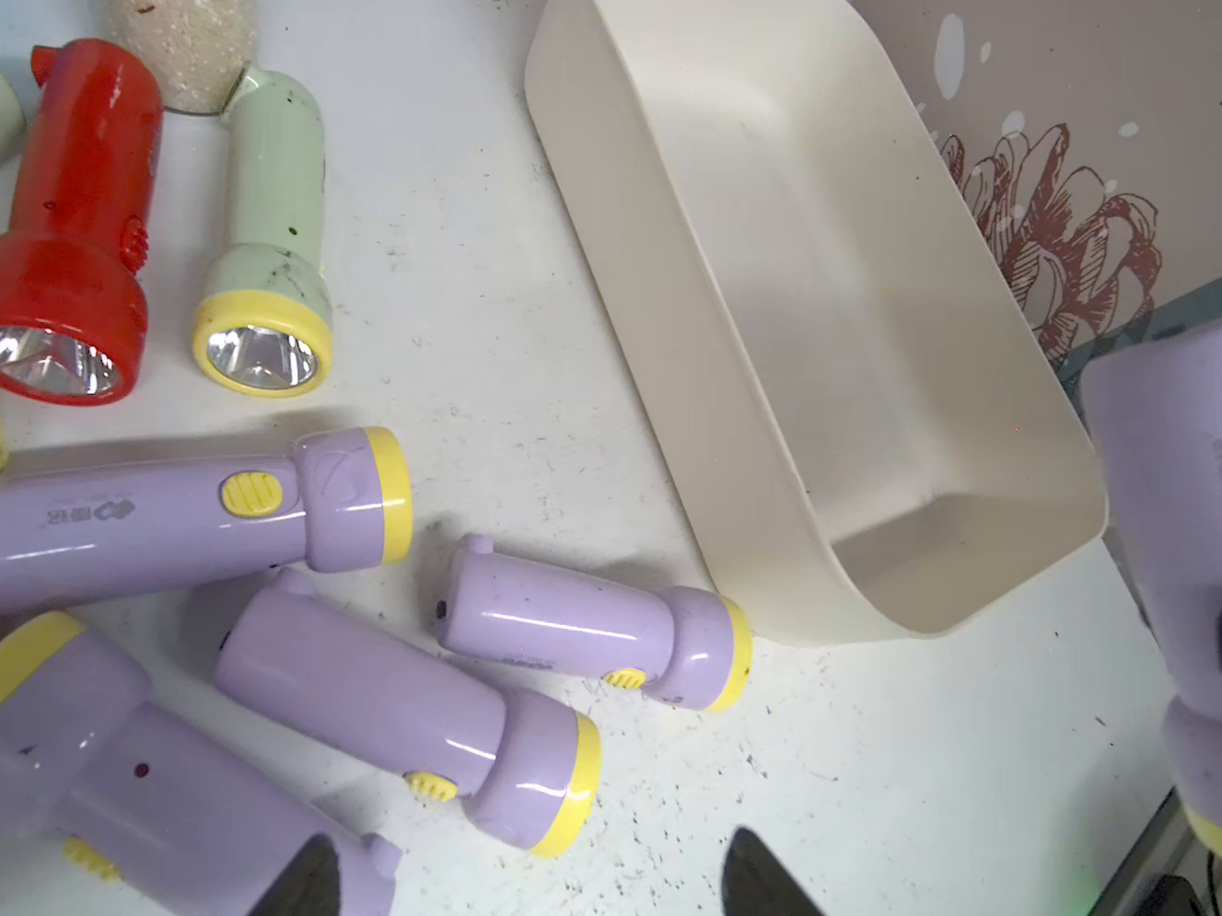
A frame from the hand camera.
The image puts the glossy lilac flashlight at (505,752) at a depth of 0.194 m.
Taking its longest dimension, the glossy lilac flashlight at (505,752) measures about 0.119 m.
The direct distance between the red flashlight at (50,326) and the glossy lilac flashlight at (505,752) works out to 0.174 m.
From where the picture was taken, the red flashlight at (50,326) is about 0.172 m away.
